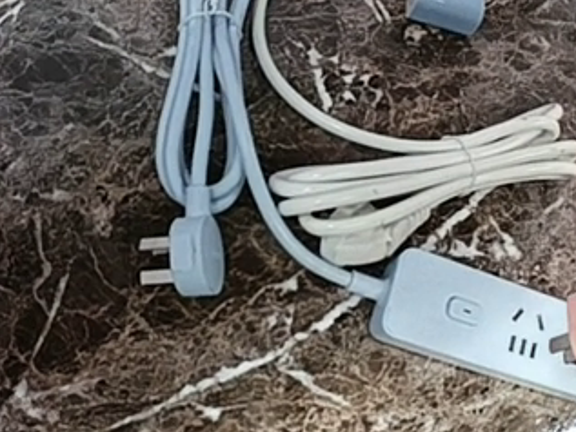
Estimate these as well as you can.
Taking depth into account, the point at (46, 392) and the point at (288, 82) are 20.2cm apart.
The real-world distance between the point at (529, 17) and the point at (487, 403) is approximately 24.3cm.
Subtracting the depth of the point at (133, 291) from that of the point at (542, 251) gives 4.5cm.
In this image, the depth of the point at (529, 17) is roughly 38.0cm.
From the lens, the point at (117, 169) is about 30.2cm away.
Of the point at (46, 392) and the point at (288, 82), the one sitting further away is the point at (288, 82).
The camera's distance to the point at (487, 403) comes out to 30.4cm.
